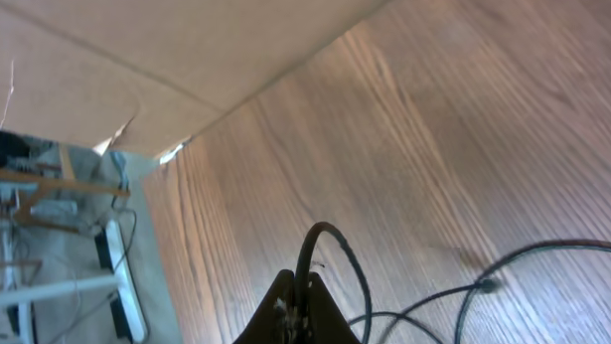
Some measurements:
1. For this image, determine the depth of the spot at pixel <84, 295>. I need it in inches.
61.5 in.
2. Check whether the spot at pixel <123, 117> lies at a greater depth than the spot at pixel <460, 158>. Answer yes or no.
Yes.
3. Work out how far the spot at pixel <582, 13> is from the spot at pixel <123, 117>. I need it in inches.
20.3 in.
4. how far is the spot at pixel <460, 158> from the spot at pixel <84, 295> in real life
I need it in inches.
73.1 in.
5. The spot at pixel <520, 219> vs the spot at pixel <401, 65>: is the first one nearer the camera? Answer yes or no.
Yes.
6. Range to the spot at pixel <109, 186> in inches?
59.0 in.
7. From this vantage point, how far off is the spot at pixel <582, 13> in inches?
12.5 in.
